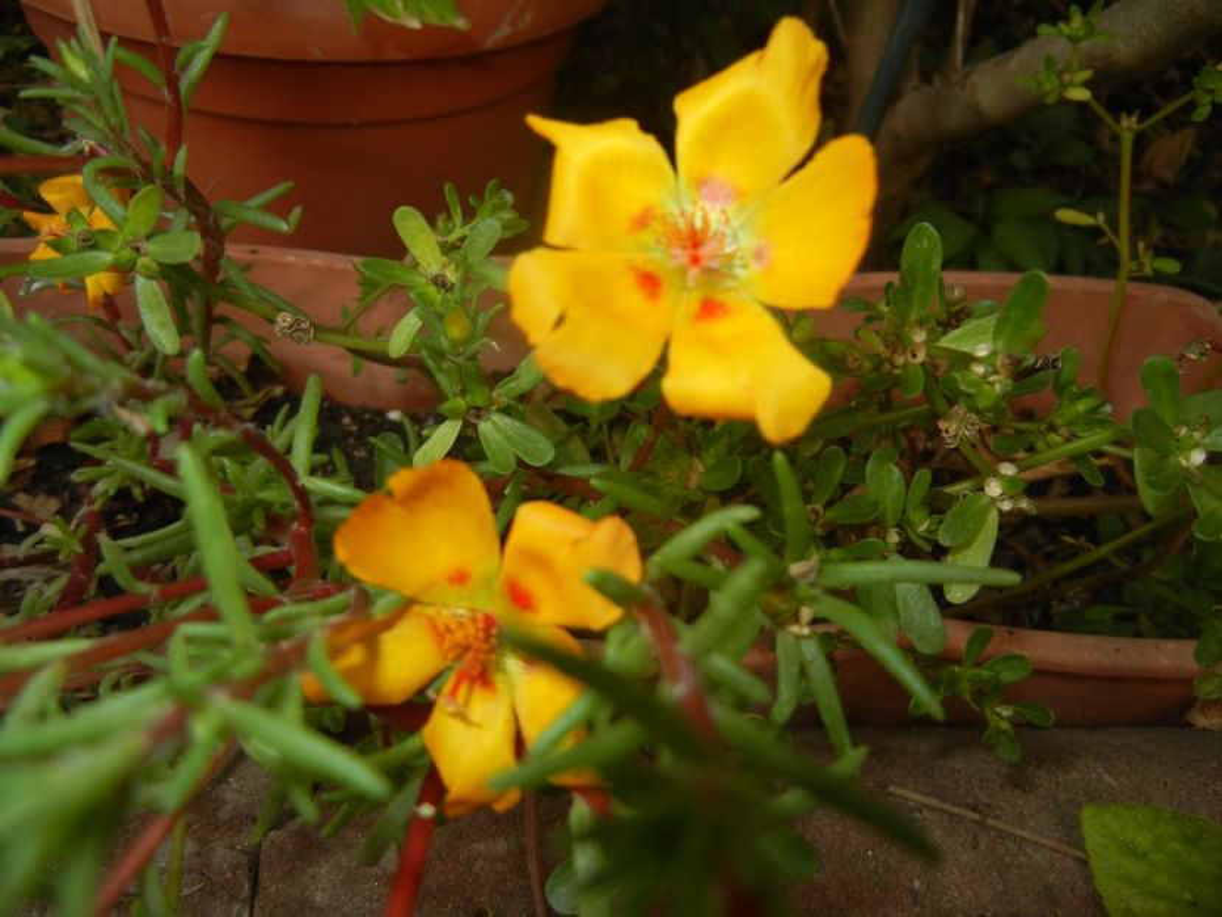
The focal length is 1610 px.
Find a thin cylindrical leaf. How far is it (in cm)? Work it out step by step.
Location: (307, 749)
Edge pixels: (217, 702), (389, 792)
Apparent size = √((389 − 217)² + (792 − 702)²) = 194 px
True size ≈ 2.1 cm
Depth = focal length × true size / apparent size = 1610 × 2.1 / 194 = 17.4 cm
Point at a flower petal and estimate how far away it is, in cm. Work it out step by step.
Location: (752, 118)
Edge pixels: (690, 195), (814, 37)
Apparent size = √((814 − 690)² + (195 − 37)²) = 201 px
True size ≈ 2.7 cm
Depth = focal length × true size / apparent size = 1610 × 2.7 / 201 = 21.6 cm
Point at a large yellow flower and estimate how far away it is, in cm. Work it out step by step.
Location: (700, 245)
Edge pixels: (580, 395), (824, 47)
Apparent size = √((824 − 580)² + (395 − 47)²) = 425 px
True size ≈ 5.6 cm
Depth = focal length × true size / apparent size = 1610 × 5.6 / 425 = 21.2 cm
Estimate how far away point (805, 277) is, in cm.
21.0
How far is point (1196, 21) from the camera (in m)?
0.292
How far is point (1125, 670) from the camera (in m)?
0.269
